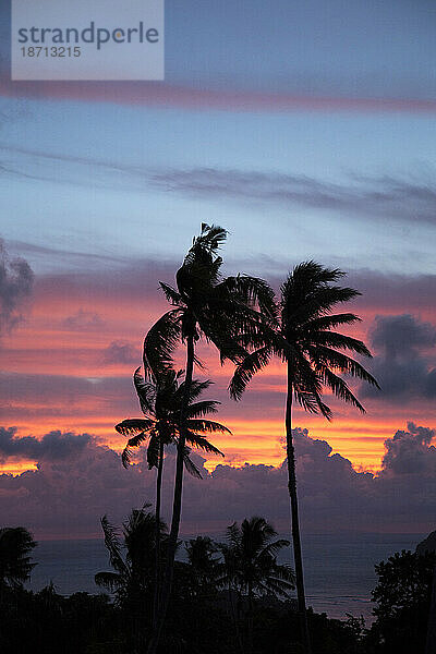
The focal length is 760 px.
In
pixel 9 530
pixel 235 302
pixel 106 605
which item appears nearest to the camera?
pixel 235 302

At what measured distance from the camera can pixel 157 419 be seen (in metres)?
42.7

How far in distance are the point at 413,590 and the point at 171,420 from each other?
17.7 meters

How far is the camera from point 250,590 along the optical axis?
50469 millimetres

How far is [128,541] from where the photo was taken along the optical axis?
47719mm

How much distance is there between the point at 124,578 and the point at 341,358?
24.1 metres

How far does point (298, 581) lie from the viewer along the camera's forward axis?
2883cm

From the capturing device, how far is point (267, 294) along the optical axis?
2650 cm

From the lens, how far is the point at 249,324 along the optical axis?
1049 inches

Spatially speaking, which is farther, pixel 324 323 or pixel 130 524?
pixel 130 524

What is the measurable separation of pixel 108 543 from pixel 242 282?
2262 cm

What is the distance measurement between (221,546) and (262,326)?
29.1 m

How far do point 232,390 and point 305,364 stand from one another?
3173mm

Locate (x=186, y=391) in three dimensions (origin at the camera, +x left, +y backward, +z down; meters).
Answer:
(1.13, -27.66, 2.36)

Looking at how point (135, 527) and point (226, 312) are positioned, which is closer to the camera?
point (226, 312)

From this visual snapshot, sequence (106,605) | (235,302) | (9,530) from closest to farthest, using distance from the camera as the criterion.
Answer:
(235,302), (106,605), (9,530)

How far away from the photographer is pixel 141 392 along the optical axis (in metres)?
39.4

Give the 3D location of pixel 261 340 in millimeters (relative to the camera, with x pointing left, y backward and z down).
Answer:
(-1723, -30469, 545)

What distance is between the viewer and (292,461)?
30594 mm

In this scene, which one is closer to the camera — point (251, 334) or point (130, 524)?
point (251, 334)

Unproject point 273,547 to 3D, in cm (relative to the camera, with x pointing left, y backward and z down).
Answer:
(-359, -4969, 1440)

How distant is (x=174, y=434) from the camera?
4281 centimetres

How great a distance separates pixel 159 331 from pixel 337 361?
25.4ft
